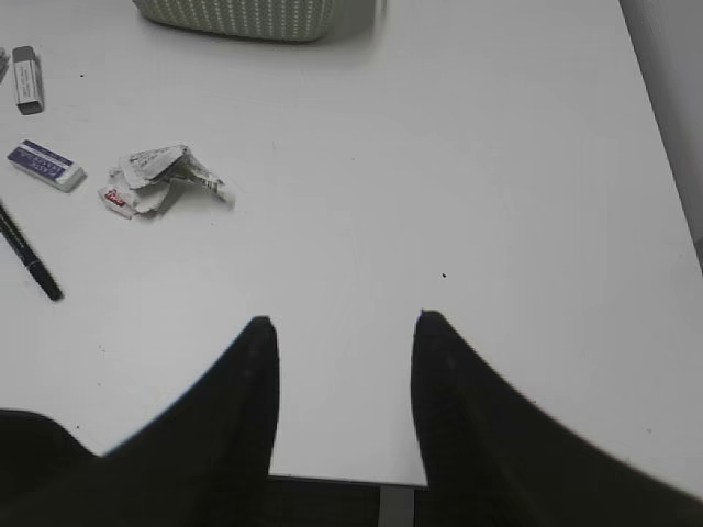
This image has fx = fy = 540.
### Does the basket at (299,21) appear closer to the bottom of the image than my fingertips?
No

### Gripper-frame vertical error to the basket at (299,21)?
5.5 centimetres up

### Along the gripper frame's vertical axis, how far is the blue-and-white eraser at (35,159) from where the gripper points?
2.9 centimetres down

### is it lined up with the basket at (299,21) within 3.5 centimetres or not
No

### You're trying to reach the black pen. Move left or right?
Left

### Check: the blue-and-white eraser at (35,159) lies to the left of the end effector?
Yes

